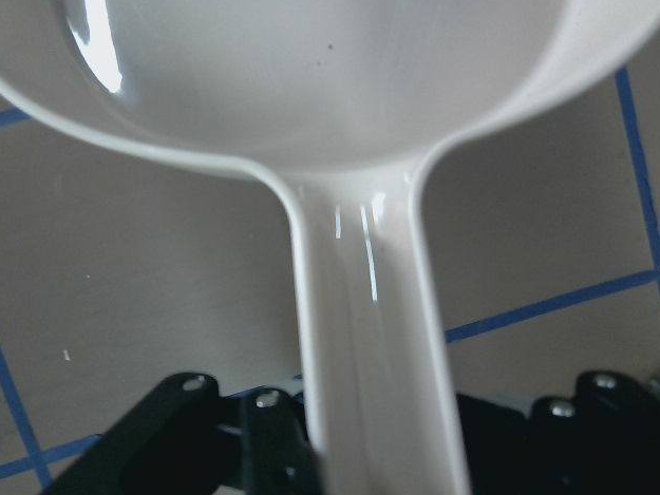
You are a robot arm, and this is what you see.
Checking the spot at pixel 563,59 against the spot at pixel 494,174, the one with less depth is the spot at pixel 563,59.
Given the spot at pixel 582,405 and the spot at pixel 449,347, the farther one from the lens is the spot at pixel 449,347.
The photo places the spot at pixel 419,29 at a depth of 20 centimetres.
The spot at pixel 458,456 and the spot at pixel 582,405 are 3 centimetres apart.
Along the camera's viewing axis, the spot at pixel 458,456 is 10 centimetres out.
Measured from the camera, the spot at pixel 486,151 is 37 centimetres away.
